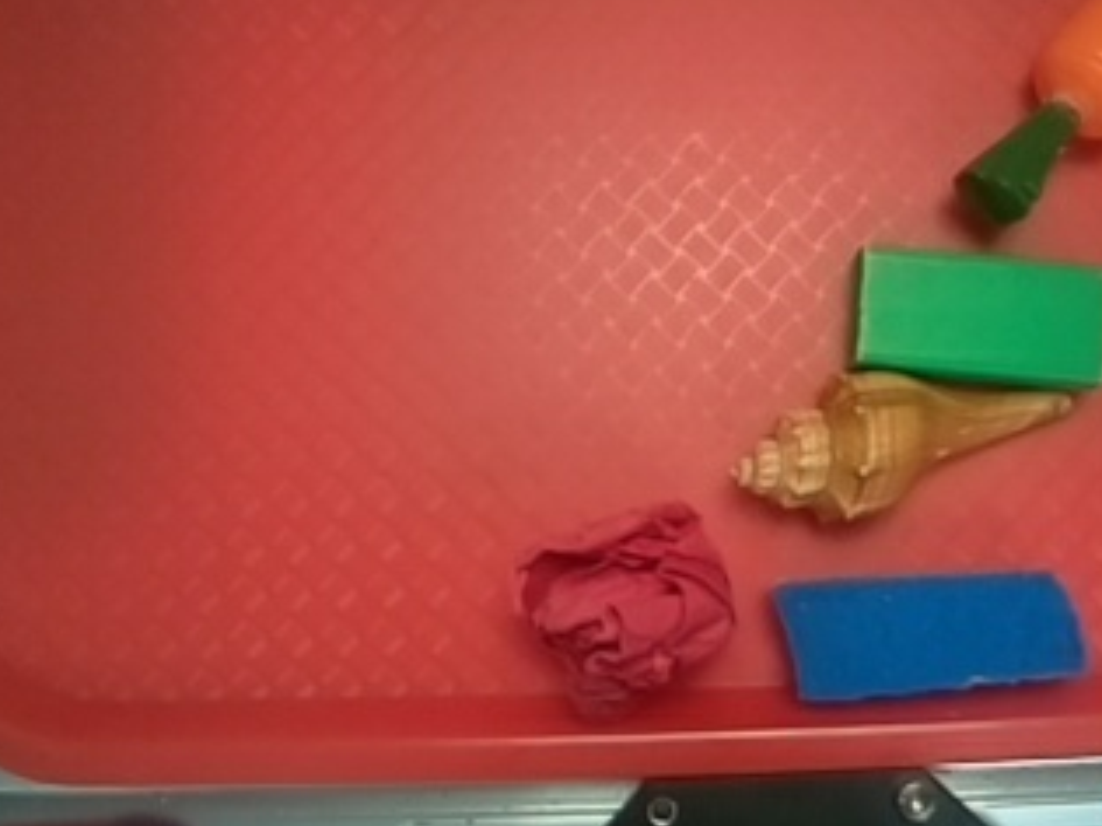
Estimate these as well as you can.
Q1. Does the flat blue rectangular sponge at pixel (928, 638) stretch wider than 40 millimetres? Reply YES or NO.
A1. NO

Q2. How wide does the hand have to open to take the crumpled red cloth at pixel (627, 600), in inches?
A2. 1.8 inches

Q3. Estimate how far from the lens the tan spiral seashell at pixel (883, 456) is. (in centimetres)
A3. 26.8 centimetres

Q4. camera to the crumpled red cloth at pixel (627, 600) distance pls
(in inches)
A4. 10.4 inches

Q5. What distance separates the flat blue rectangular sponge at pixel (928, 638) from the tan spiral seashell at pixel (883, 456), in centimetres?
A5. 4.5 centimetres

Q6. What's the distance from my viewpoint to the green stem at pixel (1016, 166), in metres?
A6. 0.270 metres

